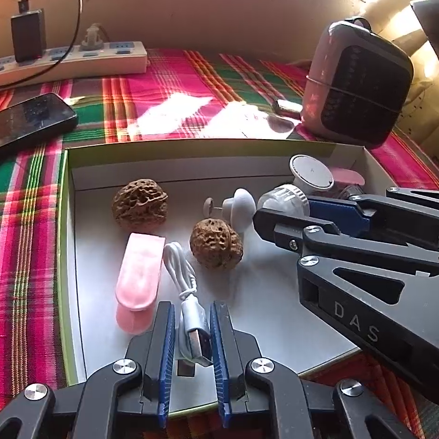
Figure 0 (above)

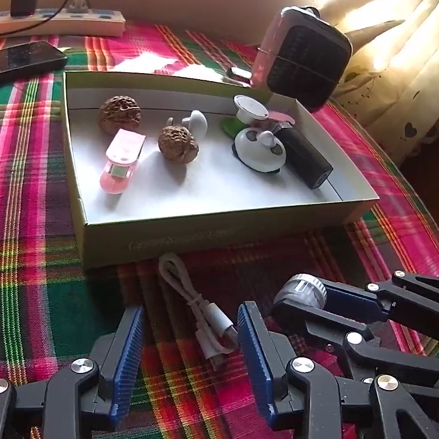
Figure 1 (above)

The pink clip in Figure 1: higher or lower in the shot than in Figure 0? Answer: Higher.
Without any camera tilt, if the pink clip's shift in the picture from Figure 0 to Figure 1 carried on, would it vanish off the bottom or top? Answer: Top.
